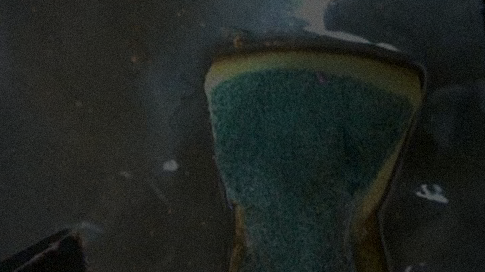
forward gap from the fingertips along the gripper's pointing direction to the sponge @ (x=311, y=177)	0.012 metres
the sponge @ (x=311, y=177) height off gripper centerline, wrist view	up by 0.012 metres
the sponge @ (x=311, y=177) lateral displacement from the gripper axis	right by 0.004 metres
